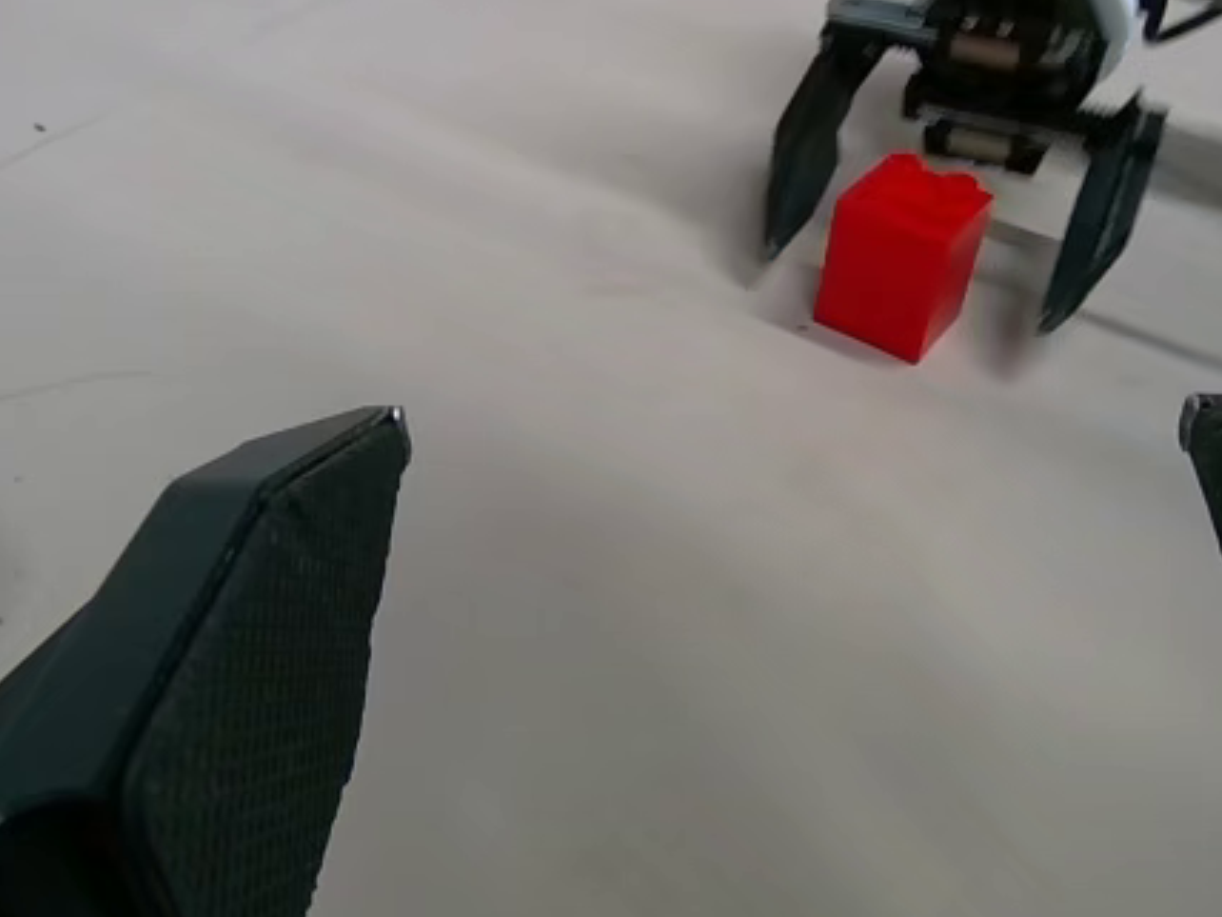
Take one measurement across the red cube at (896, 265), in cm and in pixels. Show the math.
Real span ≈ 4.6 cm
Opposite edges: (870, 345), (928, 169)
Span in the image = √((928 − 870)² + (345 − 169)²) = 185 px
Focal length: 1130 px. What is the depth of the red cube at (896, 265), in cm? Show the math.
Depth = focal length × real span / span in the image = 1130 × 4.6 / 185 = 28.1 cm
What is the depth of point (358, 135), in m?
0.354
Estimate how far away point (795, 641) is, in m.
0.210
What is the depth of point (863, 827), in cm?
18.1
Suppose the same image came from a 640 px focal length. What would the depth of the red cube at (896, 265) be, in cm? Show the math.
Depth = focal length × real span / span in the image = 640 × 4.6 / 185 = 15.9 cm
